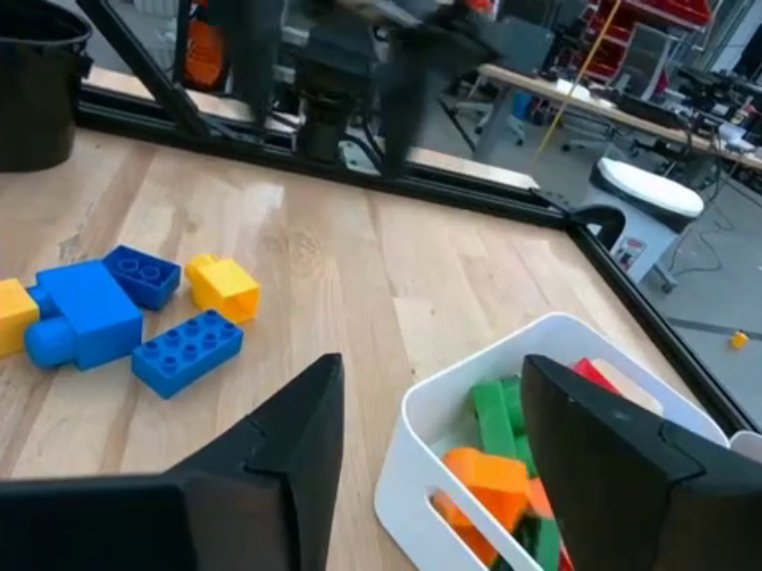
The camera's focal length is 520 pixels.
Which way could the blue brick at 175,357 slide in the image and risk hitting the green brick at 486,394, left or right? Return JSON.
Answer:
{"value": "right"}
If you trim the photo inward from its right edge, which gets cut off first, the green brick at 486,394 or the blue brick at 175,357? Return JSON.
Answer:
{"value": "the green brick"}
